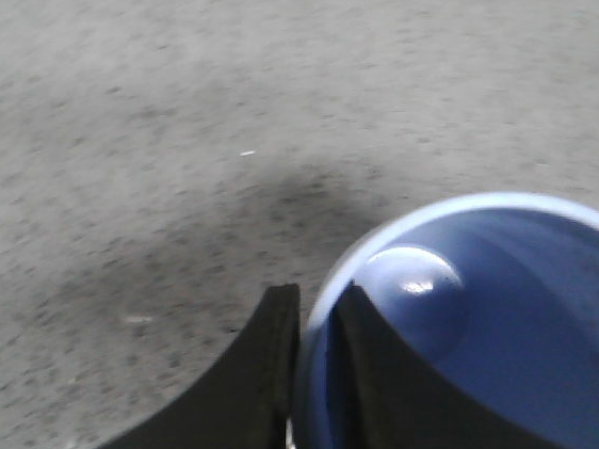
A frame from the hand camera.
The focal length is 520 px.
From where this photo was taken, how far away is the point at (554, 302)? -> roughly 14.5 centimeters
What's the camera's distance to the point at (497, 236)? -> roughly 14.9 centimeters
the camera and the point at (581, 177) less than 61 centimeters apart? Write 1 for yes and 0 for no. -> 1
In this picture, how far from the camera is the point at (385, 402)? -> roughly 7.3 centimeters
